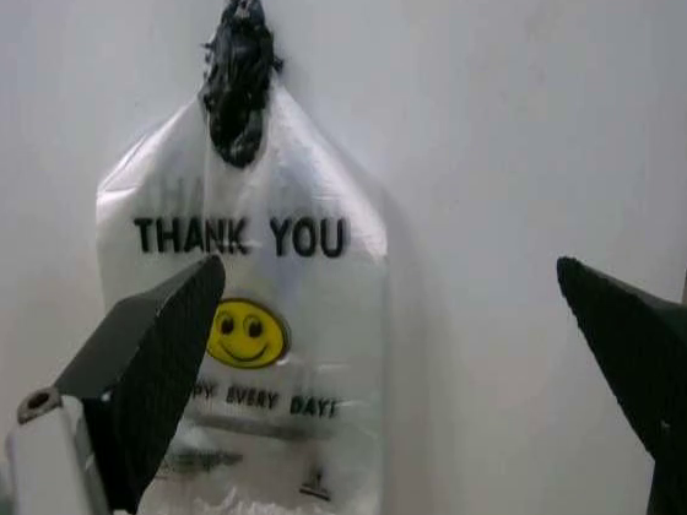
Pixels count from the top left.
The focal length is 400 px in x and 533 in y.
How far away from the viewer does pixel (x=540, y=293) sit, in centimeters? 44.9 cm
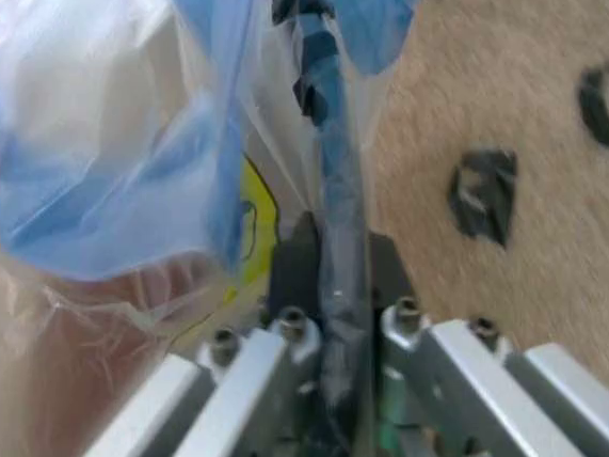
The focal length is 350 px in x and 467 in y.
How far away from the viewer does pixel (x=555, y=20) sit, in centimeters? 32.9 cm
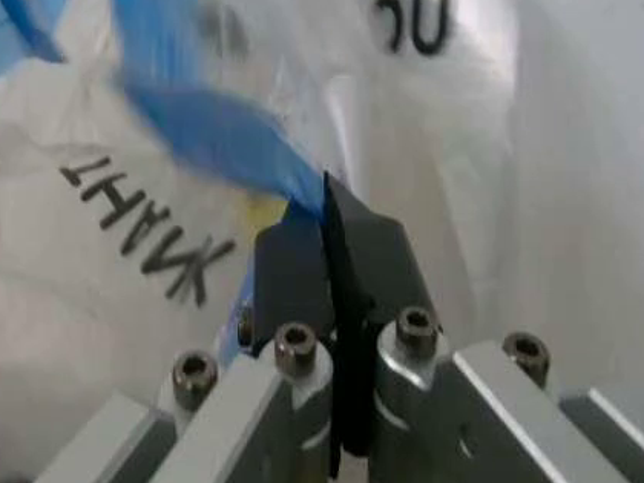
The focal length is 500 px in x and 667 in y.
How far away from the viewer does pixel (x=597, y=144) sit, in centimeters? 37.4 cm
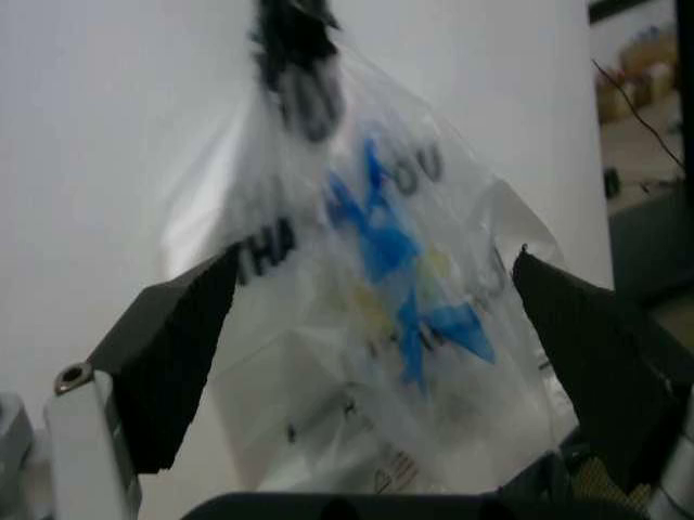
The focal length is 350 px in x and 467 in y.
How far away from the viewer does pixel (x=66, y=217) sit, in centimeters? 33.7 cm
